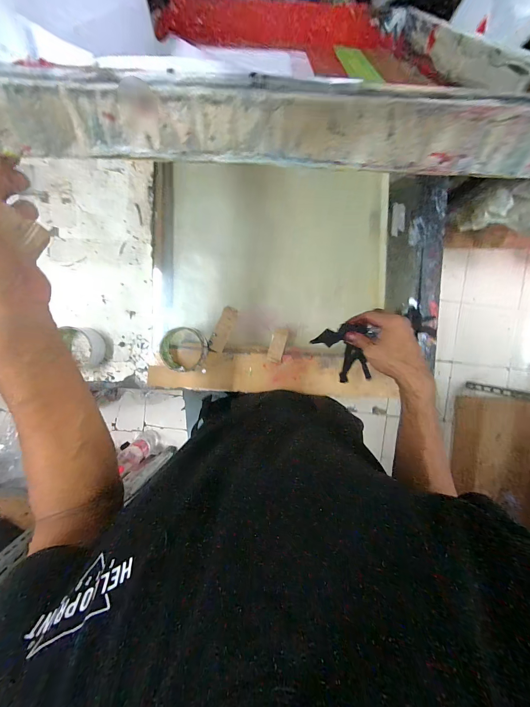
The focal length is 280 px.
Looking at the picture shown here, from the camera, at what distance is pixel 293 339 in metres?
0.569

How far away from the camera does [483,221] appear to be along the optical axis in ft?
2.749

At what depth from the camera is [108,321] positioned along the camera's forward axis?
539 mm

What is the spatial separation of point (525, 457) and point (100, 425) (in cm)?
163.9

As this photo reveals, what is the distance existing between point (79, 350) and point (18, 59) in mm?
469

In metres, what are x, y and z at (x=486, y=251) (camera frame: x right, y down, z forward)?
(1.062, -0.486, 1.319)

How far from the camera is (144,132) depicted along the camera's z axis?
0.169 meters

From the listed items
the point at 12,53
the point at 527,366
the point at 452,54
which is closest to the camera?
the point at 12,53

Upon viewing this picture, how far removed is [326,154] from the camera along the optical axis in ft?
0.586

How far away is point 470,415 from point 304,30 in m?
1.563

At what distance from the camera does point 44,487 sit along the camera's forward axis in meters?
0.275

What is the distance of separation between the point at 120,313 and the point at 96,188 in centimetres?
23.5

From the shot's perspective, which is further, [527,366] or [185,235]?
[527,366]

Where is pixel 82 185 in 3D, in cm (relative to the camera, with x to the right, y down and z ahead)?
(-34.4, -31.5, 51.8)

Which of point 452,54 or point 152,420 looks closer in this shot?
point 452,54

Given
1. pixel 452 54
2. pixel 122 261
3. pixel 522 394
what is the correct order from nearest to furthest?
pixel 452 54 < pixel 122 261 < pixel 522 394

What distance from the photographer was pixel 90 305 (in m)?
0.535

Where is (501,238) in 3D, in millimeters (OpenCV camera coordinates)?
(1093, -532, 1275)

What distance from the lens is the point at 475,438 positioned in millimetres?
1370

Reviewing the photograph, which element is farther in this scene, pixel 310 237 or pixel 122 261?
pixel 310 237

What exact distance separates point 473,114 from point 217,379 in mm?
492

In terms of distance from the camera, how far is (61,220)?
0.526m

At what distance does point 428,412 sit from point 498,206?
0.787 meters
